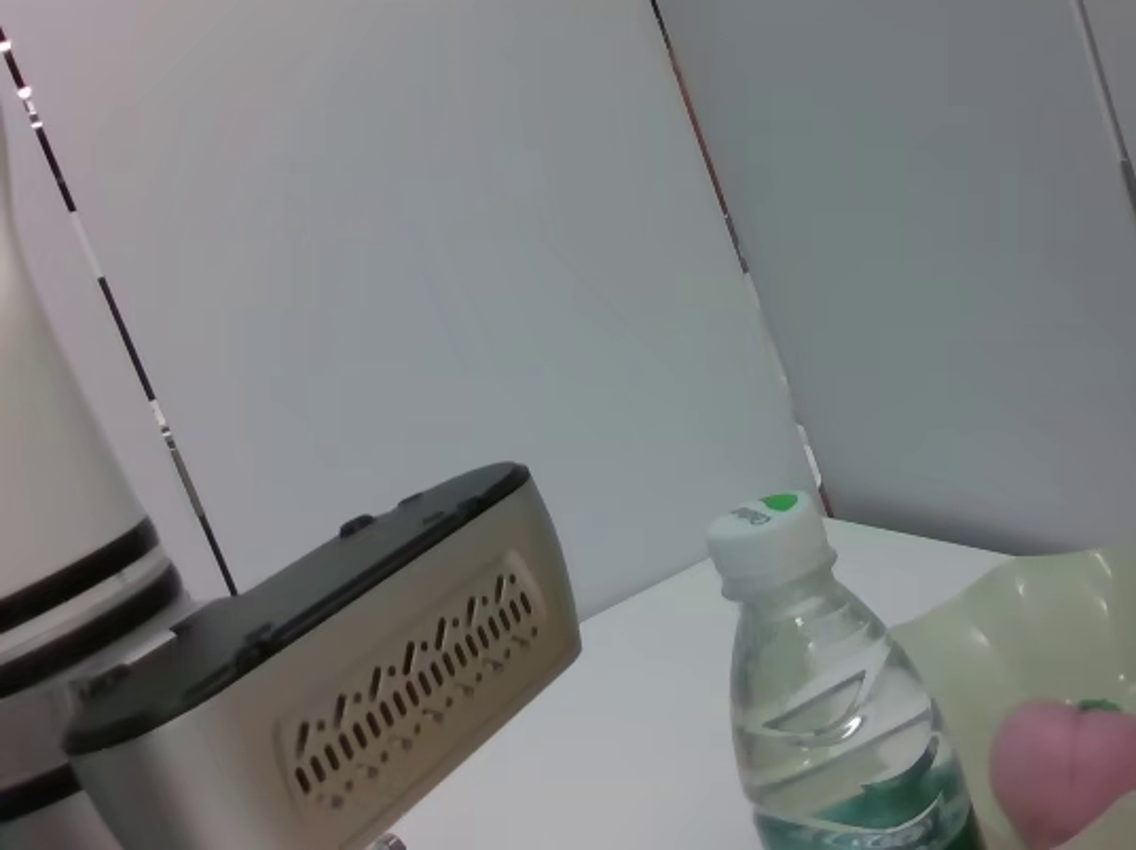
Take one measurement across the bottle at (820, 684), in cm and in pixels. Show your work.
Physical size ≈ 5.3 cm
Edge pixels: (730, 707), (913, 661)
Size in the image = √((913 − 730)² + (707 − 661)²) = 189 px
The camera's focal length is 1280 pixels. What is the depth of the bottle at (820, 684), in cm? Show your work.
Distance = focal length × physical size ÷ size in the image = 1280 × 5.3 ÷ 189 = 35.9 cm
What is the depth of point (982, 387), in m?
0.727
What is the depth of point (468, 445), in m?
0.864
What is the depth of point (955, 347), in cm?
73.6
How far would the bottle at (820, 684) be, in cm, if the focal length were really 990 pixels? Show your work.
Distance = focal length × physical size ÷ size in the image = 990 × 5.3 ÷ 189 = 27.8 cm
